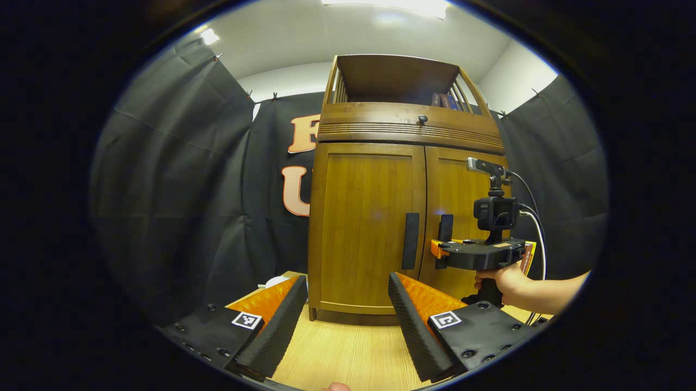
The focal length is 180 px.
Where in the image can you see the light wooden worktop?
(348, 353)

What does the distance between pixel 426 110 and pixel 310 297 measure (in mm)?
704

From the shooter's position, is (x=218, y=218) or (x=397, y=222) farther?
(x=218, y=218)

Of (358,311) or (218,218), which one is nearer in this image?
(358,311)

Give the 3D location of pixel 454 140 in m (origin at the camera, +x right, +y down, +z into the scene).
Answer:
(0.298, -0.182, 0.390)

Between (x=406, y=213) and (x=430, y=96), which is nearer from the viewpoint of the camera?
(x=406, y=213)

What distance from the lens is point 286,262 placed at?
100.3 cm

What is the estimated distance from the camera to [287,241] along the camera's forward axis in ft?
3.25

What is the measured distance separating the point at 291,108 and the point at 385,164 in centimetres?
103.4

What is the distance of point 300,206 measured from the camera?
95.2 centimetres

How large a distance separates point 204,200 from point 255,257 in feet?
1.60

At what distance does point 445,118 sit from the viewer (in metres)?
0.40

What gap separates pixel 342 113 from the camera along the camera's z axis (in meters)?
0.45

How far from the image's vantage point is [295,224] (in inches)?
38.51

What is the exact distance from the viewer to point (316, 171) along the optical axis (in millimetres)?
424

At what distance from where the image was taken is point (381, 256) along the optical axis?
0.39 metres

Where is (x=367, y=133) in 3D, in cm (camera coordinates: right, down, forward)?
(5.6, -19.5, 42.9)

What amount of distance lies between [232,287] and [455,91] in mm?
1657
